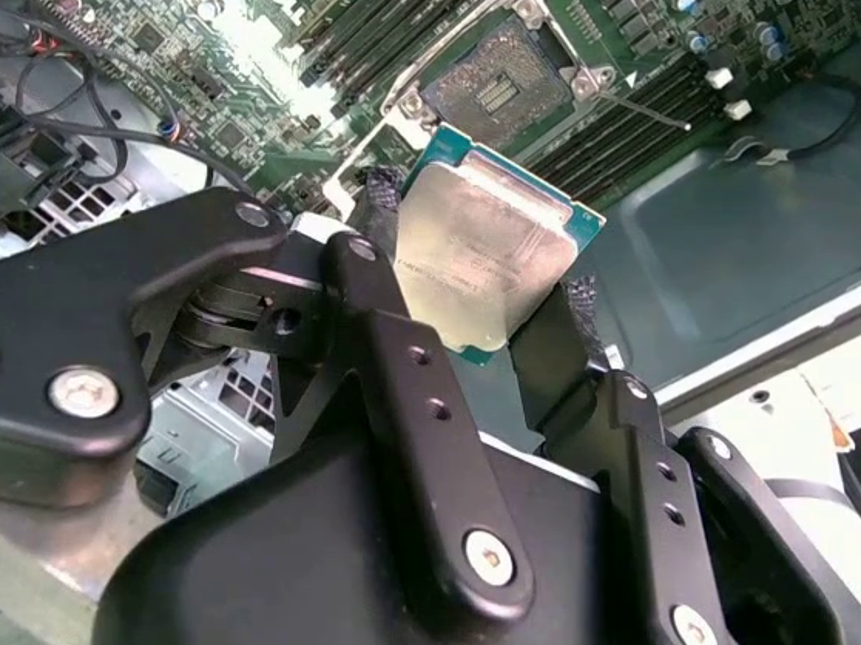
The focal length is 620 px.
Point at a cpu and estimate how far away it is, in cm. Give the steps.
Location: (485, 253)
Opposite edges: (398, 204), (547, 295)
Size in pixels = sqrt((547 - 398)^2 + (295 - 204)^2) = 175 px
Real size ≈ 4.3 cm
Distance = focal length * real size / size in pixels = 620 * 4.3 / 175 = 15.2 cm
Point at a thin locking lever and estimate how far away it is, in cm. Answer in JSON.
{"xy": [653, 113], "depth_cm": 30.9}
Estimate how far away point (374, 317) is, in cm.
9.0
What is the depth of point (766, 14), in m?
0.28
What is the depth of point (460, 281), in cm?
14.8
